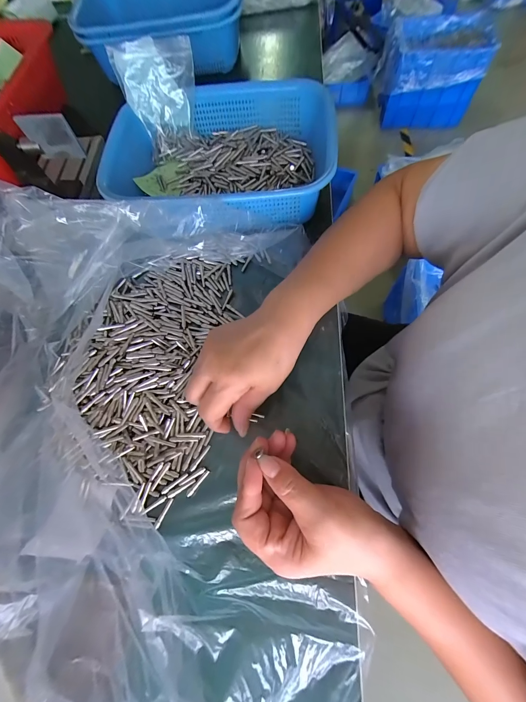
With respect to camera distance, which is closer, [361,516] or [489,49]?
[361,516]

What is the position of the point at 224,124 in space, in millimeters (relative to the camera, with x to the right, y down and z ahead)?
(-60, -348, 449)

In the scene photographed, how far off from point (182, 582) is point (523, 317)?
0.320 m

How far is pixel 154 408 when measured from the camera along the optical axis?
11.83 inches

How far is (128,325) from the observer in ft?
1.123

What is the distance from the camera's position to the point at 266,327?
0.255 meters

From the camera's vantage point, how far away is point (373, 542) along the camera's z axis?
208 millimetres

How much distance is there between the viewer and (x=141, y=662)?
0.608 feet

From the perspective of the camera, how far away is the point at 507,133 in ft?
0.694

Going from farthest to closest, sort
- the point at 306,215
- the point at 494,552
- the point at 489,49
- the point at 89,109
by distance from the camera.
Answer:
1. the point at 489,49
2. the point at 89,109
3. the point at 306,215
4. the point at 494,552

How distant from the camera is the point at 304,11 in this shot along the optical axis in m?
0.630

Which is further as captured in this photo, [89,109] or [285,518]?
[89,109]

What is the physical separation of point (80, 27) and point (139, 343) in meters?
0.592

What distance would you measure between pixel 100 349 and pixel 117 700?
0.902 feet

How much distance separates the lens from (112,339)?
0.330m

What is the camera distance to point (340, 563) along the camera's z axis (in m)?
0.207

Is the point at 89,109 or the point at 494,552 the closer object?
the point at 494,552

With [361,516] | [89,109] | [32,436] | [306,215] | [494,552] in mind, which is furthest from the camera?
[89,109]

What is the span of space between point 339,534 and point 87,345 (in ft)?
1.008

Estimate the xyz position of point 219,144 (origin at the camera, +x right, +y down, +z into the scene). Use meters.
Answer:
(-0.065, -0.306, 0.433)

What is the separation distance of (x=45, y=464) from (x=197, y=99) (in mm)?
509

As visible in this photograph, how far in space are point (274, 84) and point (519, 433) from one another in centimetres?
47.8

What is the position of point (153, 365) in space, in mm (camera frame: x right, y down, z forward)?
(-119, 16, 316)
